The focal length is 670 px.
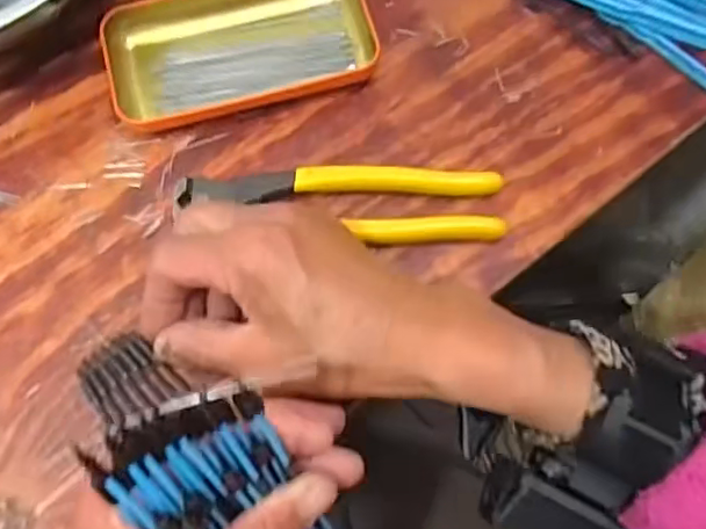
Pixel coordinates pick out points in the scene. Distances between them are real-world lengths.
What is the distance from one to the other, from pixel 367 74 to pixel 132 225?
0.15 meters

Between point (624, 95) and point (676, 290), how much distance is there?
24.8cm

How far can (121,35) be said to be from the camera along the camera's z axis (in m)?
0.38

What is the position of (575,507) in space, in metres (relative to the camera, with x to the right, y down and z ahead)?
(0.091, 0.100, 0.276)

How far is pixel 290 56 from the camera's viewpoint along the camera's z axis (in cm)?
38.8

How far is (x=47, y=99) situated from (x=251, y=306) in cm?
20.1

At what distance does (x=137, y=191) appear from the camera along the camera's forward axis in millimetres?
360

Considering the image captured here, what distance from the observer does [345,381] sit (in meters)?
0.27

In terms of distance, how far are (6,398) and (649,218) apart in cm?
87.6

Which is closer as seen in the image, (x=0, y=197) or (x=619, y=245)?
(x=0, y=197)

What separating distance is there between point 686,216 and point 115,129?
2.454 feet

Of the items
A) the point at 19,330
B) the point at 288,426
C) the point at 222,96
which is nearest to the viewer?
the point at 288,426

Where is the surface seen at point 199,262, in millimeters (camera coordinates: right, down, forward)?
(-65, -1, 283)

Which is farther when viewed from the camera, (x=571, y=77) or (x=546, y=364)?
(x=571, y=77)

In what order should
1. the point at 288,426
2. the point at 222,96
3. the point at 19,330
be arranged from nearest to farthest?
the point at 288,426 < the point at 19,330 < the point at 222,96

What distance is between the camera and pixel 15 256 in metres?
0.35

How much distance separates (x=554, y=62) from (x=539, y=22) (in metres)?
0.03

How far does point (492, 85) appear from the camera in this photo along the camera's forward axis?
15.01 inches

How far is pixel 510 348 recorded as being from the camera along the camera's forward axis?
0.847 feet

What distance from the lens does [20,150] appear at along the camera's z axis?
369 mm

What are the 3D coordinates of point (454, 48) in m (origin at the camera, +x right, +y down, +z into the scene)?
(0.059, -0.125, 0.389)

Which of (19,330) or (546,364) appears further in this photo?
(19,330)

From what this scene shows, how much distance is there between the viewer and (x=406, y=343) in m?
0.26
